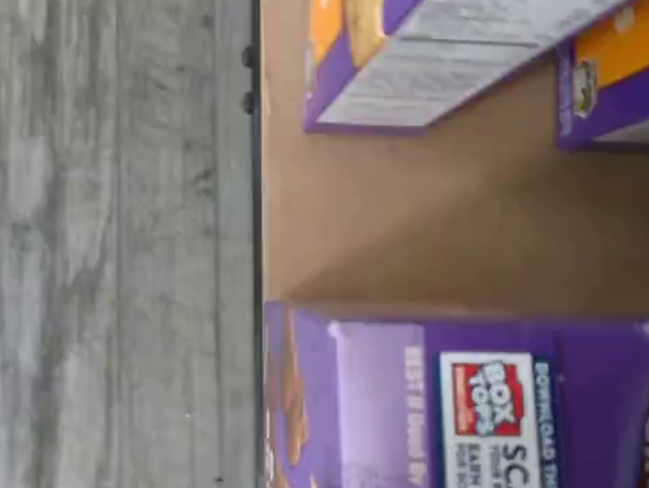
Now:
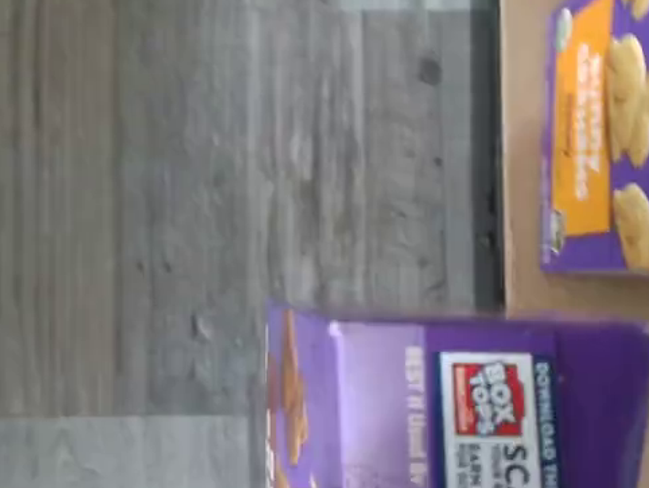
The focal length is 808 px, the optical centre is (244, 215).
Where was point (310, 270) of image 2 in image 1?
[42, 155]
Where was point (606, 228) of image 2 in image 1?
[339, 31]
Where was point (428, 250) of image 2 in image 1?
[194, 131]
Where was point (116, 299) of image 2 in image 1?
out of view
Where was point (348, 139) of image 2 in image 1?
out of view
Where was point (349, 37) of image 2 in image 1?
out of view
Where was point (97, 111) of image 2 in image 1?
out of view
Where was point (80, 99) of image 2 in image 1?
out of view
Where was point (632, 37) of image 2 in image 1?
out of view
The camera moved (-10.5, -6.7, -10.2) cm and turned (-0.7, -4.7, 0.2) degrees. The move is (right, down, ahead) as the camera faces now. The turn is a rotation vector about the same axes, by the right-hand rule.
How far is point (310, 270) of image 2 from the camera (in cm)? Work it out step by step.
In image 1: (42, 155)
Lens distortion: small
With the camera's turn undone = (42, 155) rotated by (0.7, 4.7, -0.2) degrees = (111, 147)
Parallax in x = 111 − 310 = -199 px
Pixels from centre = 111 − 244 = -133 px
Depth = (focal length × move right − pixels from centre × move ahead) / parallax = (808 × (-10.5) − (-133) × (-10.2)) / (-199) = (-8484 − 1356.6) / (-199) = -9840.6 / (-199) = 49.5 cm
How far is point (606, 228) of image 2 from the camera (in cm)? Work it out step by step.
In image 1: (339, 31)
Lens distortion: small
With the camera's turn undone = (339, 31) rotated by (0.7, 4.7, -0.2) degrees = (407, 18)
Parallax in y = 18 − 228 = -210 px
Pixels from centre = 18 − 215 = -197 px
Depth = (focal length × move down − pixels from centre × move ahead) / parallax = (808 × (-6.7) − (-197) × (-10.2)) / (-210) = (-5413.6 − 2009.4) / (-210) = -7423 / (-210) = 35.3 cm
